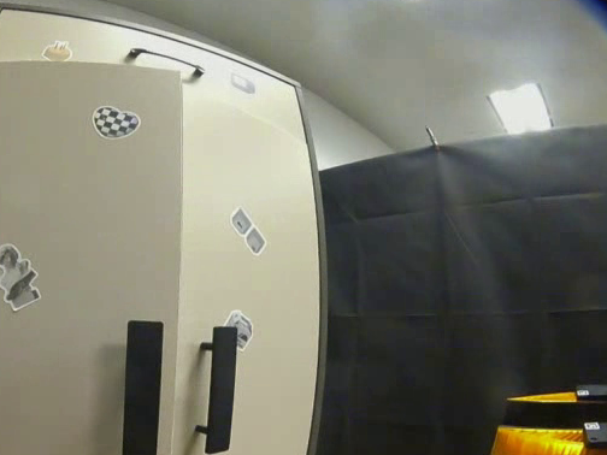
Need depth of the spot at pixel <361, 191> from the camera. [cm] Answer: 147.5 centimetres
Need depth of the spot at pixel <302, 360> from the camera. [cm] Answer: 49.0 centimetres
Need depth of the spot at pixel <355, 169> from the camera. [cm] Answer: 152.8 centimetres
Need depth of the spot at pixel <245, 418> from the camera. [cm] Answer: 39.3 centimetres
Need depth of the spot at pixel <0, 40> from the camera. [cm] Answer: 34.8 centimetres
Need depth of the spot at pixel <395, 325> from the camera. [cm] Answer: 121.5 centimetres
